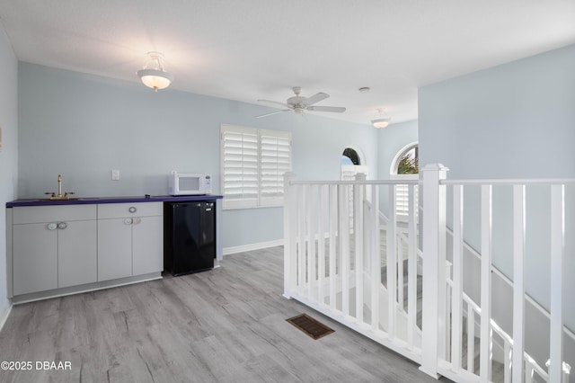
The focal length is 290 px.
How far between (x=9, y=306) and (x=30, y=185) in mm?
1287

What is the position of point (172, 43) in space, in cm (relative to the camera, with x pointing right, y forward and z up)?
(-108, 279, 140)

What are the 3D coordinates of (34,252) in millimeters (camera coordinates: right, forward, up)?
(-2340, 2725, -561)

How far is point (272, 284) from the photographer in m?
3.23

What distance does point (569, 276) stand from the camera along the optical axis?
9.59ft

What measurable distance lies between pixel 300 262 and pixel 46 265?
2391mm

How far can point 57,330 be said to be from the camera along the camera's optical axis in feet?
7.29

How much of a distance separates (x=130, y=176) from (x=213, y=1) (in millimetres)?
2487

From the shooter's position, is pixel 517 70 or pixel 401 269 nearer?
pixel 401 269

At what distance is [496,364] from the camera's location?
10.9 ft

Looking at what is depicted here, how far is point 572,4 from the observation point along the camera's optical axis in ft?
7.30

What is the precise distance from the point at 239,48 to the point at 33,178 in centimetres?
263

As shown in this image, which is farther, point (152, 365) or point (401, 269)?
point (401, 269)

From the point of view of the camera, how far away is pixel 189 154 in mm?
4234

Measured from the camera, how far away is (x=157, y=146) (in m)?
3.97

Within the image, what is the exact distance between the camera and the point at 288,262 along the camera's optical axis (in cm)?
275

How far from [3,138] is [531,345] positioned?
536 centimetres

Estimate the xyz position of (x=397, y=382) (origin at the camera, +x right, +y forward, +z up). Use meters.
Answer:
(0.61, 1.62, -1.05)

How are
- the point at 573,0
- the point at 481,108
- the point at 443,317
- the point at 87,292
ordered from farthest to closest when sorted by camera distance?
1. the point at 481,108
2. the point at 87,292
3. the point at 573,0
4. the point at 443,317

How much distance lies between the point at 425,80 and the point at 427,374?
11.6 feet

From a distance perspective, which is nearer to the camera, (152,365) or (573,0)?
(152,365)

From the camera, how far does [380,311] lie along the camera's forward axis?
3086 mm

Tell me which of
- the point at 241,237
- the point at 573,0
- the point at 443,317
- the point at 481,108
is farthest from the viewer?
the point at 241,237
